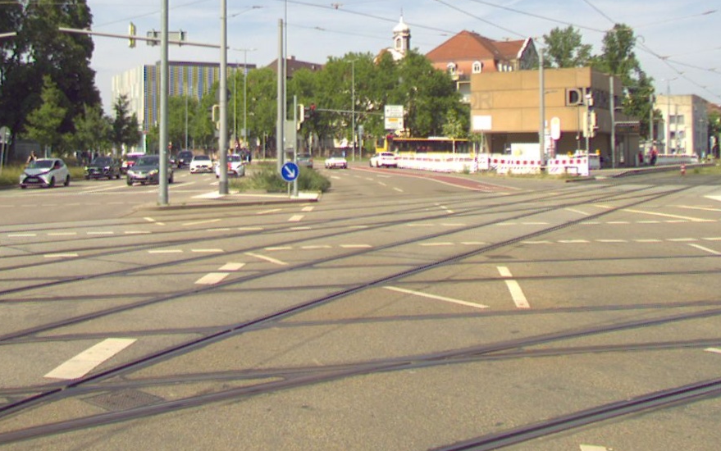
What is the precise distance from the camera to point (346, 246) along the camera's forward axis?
13136 mm

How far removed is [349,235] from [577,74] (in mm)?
53177

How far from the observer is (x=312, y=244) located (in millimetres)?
13157

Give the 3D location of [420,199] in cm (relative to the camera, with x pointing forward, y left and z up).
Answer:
(2596, -178, 80)

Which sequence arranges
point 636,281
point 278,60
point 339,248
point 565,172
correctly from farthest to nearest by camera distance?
1. point 565,172
2. point 278,60
3. point 339,248
4. point 636,281

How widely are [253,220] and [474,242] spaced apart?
5809 mm

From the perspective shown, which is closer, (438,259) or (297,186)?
(438,259)

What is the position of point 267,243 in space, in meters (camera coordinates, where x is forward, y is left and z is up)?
(13.11, 1.49, -0.29)

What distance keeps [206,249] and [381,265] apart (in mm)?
2930

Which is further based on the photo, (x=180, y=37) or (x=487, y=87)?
(x=487, y=87)

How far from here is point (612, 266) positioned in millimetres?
11229

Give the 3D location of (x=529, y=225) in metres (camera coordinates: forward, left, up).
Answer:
(17.32, -3.32, 0.06)

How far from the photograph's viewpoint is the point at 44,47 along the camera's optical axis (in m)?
63.7

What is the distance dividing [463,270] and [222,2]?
67.8 ft

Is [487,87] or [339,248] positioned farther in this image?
[487,87]

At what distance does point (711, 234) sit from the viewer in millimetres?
15786

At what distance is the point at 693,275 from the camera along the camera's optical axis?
35.0ft

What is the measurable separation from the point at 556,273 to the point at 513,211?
35.3 feet

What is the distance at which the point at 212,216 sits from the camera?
62.7ft

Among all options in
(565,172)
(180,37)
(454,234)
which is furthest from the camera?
(565,172)

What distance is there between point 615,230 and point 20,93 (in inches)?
2294

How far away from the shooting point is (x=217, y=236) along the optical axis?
14.5 meters

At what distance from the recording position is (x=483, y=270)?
10642 millimetres
